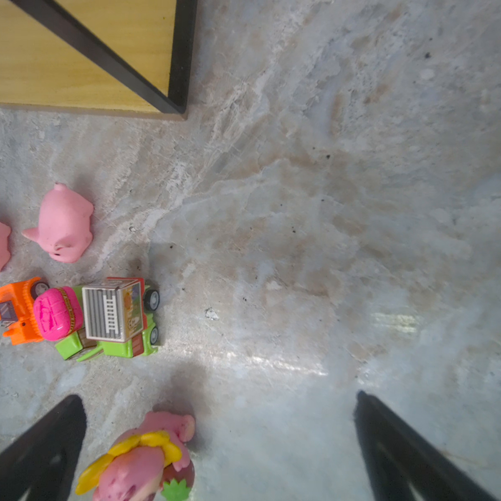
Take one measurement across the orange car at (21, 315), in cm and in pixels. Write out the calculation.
True size ≈ 4.0 cm
Opposite edges: (13, 283), (28, 342)
Size in pixels = √((28 − 13)² + (342 − 283)²) = 61 px
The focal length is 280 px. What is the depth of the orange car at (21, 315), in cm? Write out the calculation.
Distance from the camera = focal length × true size ÷ size in pixels = 280 × 4.0 ÷ 61 = 18.4 cm
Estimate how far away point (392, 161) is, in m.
0.141
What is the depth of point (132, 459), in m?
0.146
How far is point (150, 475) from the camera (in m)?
0.148
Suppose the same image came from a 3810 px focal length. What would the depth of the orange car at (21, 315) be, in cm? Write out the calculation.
Distance from the camera = focal length × true size ÷ size in pixels = 3810 × 4.0 ÷ 61 = 249.8 cm
